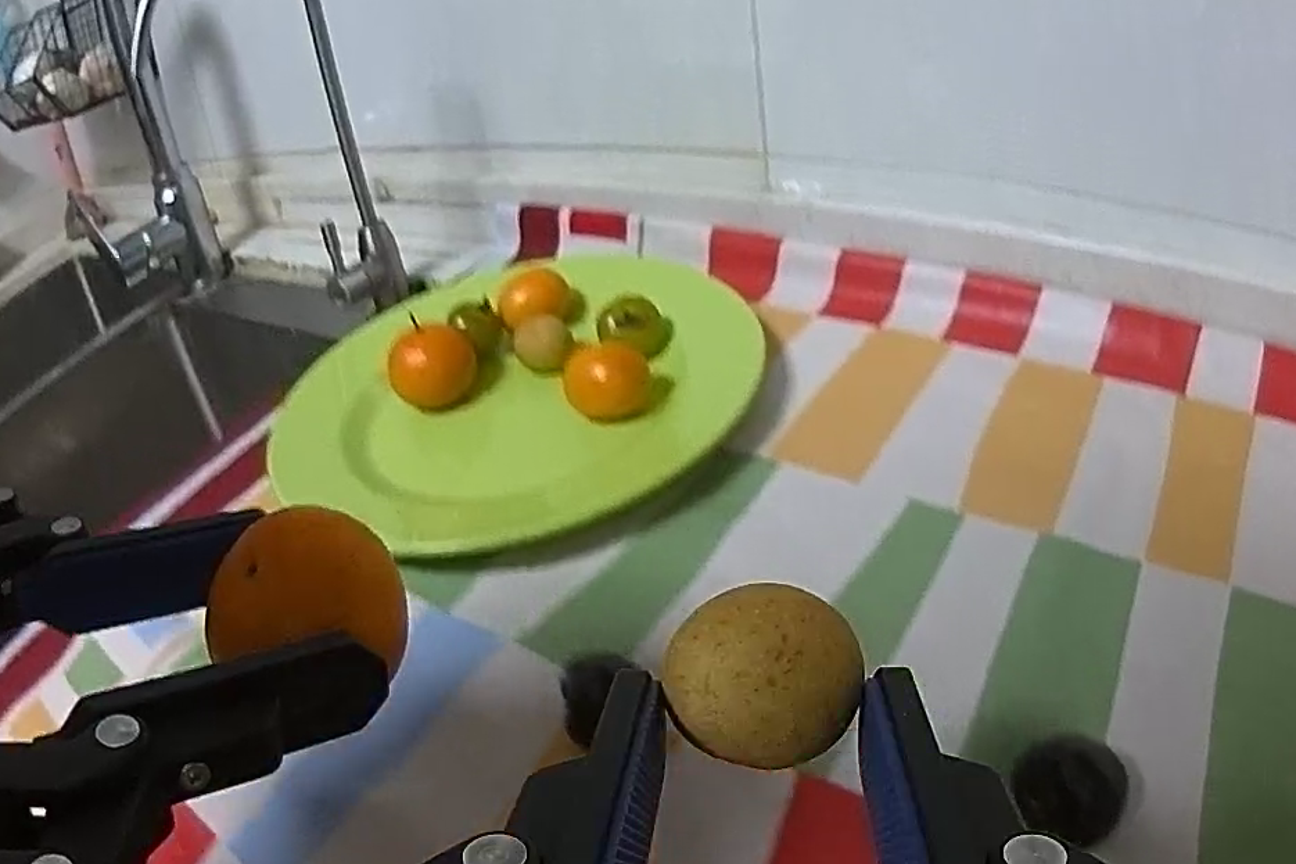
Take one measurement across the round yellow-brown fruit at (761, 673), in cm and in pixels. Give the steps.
Actual size ≈ 2.6 cm
Endpoints: (732, 762), (791, 585)
Size in the image = √((791 − 732)² + (762 − 585)²) = 187 px
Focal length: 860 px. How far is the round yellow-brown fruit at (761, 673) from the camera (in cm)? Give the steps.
Distance from the camera = focal length × actual size ÷ size in the image = 860 × 2.6 ÷ 187 = 12.0 cm
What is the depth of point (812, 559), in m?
0.278
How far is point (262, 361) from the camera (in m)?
0.474
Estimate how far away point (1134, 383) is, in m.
0.343
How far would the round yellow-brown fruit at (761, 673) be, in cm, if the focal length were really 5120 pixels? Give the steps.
Distance from the camera = focal length × actual size ÷ size in the image = 5120 × 2.6 ÷ 187 = 71.2 cm
